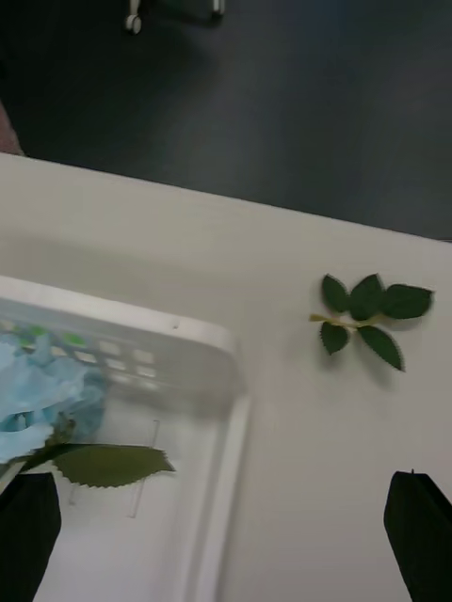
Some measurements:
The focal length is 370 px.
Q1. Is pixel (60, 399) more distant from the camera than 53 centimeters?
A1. no

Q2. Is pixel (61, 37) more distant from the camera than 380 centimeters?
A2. no

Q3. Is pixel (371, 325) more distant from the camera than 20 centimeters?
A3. yes

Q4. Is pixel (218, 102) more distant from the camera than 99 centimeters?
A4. yes

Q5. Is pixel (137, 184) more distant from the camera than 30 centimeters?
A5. yes

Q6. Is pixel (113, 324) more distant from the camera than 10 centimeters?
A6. yes

